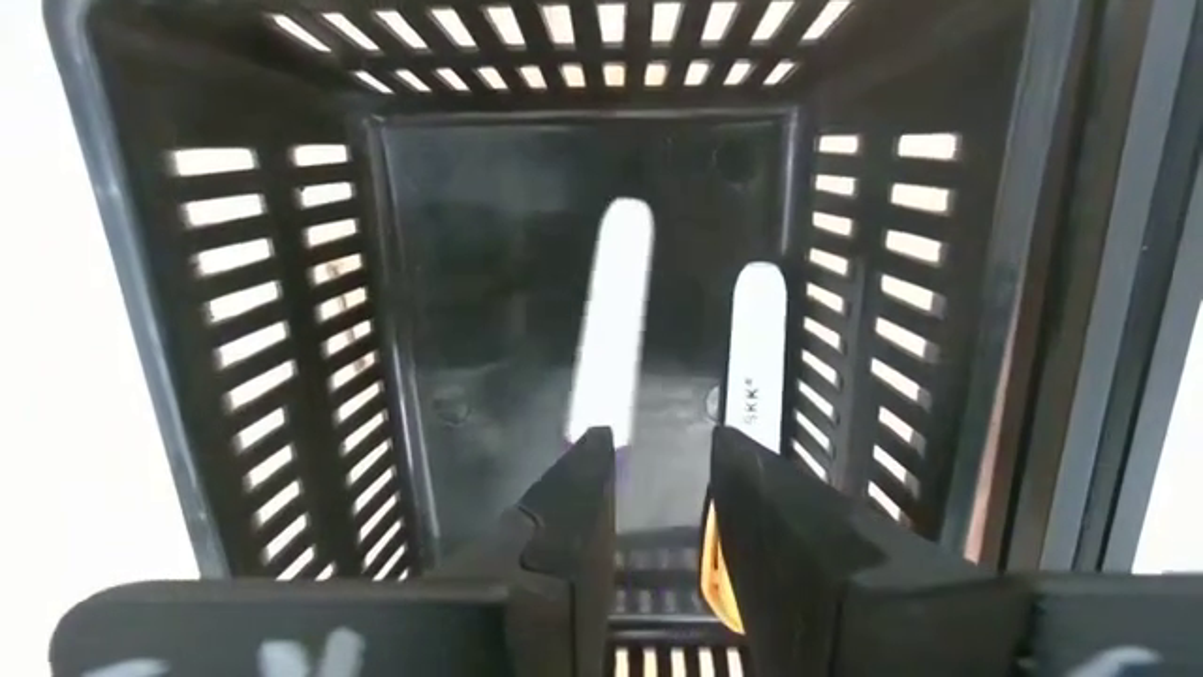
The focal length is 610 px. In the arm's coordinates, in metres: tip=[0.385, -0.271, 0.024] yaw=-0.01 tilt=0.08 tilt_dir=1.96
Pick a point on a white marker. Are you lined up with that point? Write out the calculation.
White marker: at (608, 350)
Going straight down, the gripper lands at: (654, 388)
Error right in the image ~ -0.011 m
Error up in the image ~ 0.010 m
Image right, in the arm's axes = (cos(yaw), sin(yaw)) = (cos(-0.01), sin(-0.01)) = (1.000, -0.010)
Image up, in the arm's axes = (-sin(yaw), cos(yaw)) = (0.010, 1.000)
Move = error right * image right + error up * image up = -0.011 * (1.000, -0.010) + 0.010 * (0.010, 1.000) = (-0.011, 0.010) m
Target = tip + move = (0.385, -0.271) + (-0.011, 0.010) = (0.374, -0.261) m
Length of the move = sqrt((-0.011)**2 + 0.010**2) = 0.015 m
Lined up (within 0.02 m)? 0.015 < 0.02, so yes
